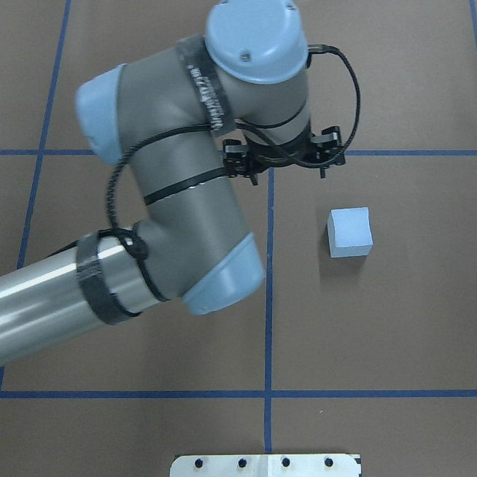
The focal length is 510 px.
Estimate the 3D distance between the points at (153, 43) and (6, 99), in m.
0.286
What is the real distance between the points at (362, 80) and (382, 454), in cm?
63.3
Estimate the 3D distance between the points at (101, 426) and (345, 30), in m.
0.809
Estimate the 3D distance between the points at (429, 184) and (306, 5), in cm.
44.2
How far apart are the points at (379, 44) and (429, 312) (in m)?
0.517
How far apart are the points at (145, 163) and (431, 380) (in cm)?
56.6
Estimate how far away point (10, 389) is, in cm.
75.7
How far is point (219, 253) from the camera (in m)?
0.416
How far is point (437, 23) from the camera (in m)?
1.005
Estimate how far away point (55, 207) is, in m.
0.856
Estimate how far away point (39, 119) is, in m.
0.914
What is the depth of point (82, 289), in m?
0.416
